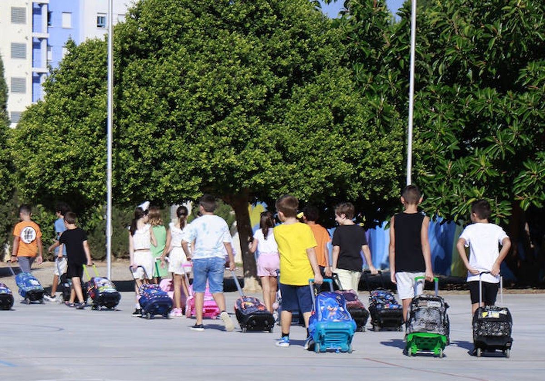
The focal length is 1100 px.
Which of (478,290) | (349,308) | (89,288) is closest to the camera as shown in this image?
(478,290)

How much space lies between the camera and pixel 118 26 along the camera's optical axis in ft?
90.7

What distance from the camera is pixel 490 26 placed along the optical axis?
27.1 metres

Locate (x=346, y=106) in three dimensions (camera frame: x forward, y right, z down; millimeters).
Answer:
(27625, 1866, -2105)

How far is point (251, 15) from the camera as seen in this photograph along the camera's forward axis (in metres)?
27.7

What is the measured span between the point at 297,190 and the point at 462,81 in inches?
209

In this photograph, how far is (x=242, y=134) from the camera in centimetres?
2656

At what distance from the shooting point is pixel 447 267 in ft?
133

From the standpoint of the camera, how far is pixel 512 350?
45.0ft

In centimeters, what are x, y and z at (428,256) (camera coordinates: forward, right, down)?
(1295, 183, 78)

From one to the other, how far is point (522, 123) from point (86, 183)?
1060 centimetres

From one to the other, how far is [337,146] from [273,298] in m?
10.3

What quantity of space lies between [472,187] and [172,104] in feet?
25.3

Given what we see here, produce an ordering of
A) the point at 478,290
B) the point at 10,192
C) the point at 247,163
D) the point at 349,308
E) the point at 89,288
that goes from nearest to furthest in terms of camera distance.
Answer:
the point at 478,290 → the point at 349,308 → the point at 89,288 → the point at 247,163 → the point at 10,192

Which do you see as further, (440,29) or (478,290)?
(440,29)

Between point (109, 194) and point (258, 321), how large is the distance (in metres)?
10.6

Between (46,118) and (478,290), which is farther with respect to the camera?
(46,118)

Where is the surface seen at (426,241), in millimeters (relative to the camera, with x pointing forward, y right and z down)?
(12961, 1812, 602)

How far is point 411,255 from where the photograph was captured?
13.0m

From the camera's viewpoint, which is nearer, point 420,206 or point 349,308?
point 349,308

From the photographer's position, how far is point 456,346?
14.1 m

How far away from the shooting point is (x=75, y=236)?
19781mm

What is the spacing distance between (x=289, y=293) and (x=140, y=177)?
13.8 metres
